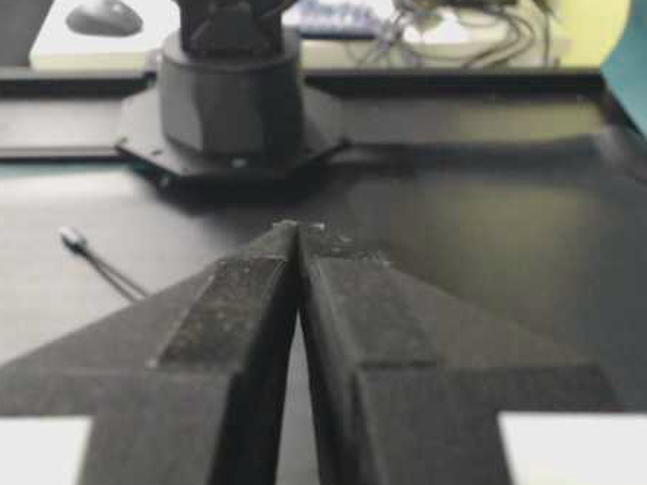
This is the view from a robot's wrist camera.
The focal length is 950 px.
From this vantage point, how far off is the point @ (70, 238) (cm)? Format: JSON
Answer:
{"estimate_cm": 58.6}
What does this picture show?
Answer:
It shows a close view over two dark gripper fingers pointing across a black work surface toward a black mechanical base.
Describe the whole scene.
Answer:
Two dark, worn gripper fingers come together in the foreground above a dark, slightly shiny surface. A thin cable with a small connector-like end lies to the left, and a black round base on an angular plate stands farther back. Behind it, a blurry light-coloured area holds a grey computer mouse and some tangled cables.
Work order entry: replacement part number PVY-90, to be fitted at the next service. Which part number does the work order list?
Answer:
PVY-90
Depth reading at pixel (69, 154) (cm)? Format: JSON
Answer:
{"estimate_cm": 67.5}
